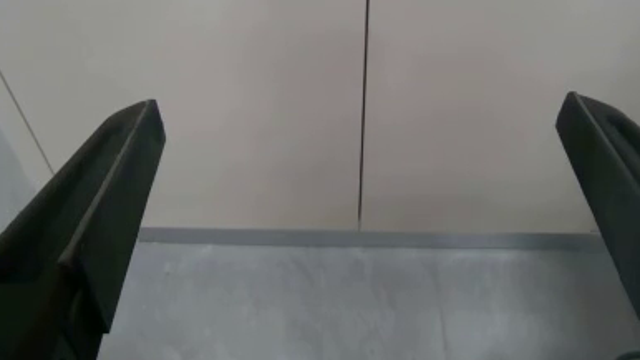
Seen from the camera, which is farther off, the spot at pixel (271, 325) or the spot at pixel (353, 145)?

The spot at pixel (271, 325).

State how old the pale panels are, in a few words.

Can't tell from the photo.

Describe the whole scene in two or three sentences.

Two dark gripper fingers reach in from the left and right edges of the view. Between them are pale, flat panels separated by a thin dark vertical gap, with a grey strip along their lower edge. A smooth grey surface fills the bottom of the picture.

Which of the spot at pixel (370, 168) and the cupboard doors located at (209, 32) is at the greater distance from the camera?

The spot at pixel (370, 168).

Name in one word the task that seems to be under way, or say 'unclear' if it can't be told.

Unclear

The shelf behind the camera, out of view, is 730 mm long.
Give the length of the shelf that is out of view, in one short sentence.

The shelf is 730 mm long.

